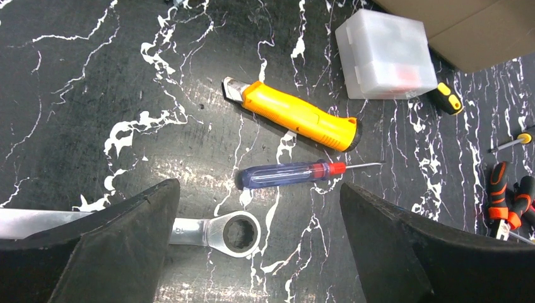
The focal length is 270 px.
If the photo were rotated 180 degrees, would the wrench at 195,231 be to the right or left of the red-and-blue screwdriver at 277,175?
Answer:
Right.
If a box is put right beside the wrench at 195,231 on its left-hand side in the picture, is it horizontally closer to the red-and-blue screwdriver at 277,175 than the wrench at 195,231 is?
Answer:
No.
